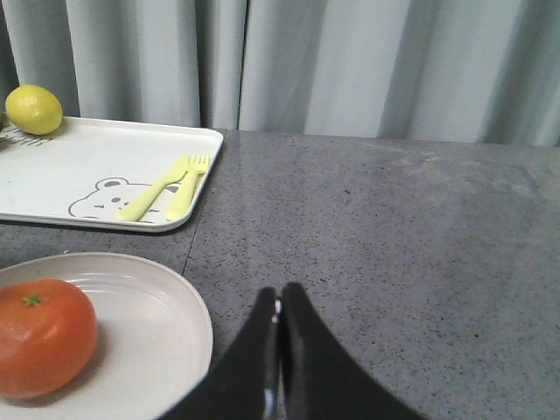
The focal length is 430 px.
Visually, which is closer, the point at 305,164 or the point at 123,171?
the point at 123,171

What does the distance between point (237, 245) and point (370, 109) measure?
0.378 metres

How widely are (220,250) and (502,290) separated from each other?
25.7 cm

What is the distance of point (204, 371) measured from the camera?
0.266 m

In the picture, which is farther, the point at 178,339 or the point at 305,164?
the point at 305,164

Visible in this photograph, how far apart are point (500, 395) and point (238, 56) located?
0.539 metres

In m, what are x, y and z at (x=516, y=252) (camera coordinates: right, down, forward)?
(0.243, 0.053, 0.441)

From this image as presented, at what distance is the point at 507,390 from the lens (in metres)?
0.295

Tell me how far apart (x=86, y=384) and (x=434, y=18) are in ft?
2.078

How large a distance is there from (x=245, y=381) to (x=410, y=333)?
29.4cm

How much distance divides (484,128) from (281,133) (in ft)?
1.093

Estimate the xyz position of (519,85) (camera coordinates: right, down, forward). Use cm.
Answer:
(38.5, -18.2, 69.1)

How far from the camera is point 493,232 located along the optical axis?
47.1 cm

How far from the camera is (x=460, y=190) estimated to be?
1.821 ft

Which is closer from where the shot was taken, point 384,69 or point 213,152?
point 213,152

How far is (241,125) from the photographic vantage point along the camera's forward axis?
70.0 cm

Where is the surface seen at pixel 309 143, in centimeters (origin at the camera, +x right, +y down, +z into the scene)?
(4.9, -8.5, 65.7)

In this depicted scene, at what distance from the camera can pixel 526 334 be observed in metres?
0.342

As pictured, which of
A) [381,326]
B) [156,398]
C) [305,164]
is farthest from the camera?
[305,164]

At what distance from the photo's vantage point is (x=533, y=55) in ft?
2.193

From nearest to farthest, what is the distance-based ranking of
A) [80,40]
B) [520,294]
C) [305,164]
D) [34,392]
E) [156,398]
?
1. [34,392]
2. [156,398]
3. [520,294]
4. [305,164]
5. [80,40]

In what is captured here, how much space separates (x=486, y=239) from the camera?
0.458 metres

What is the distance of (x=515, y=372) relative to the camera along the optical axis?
309mm
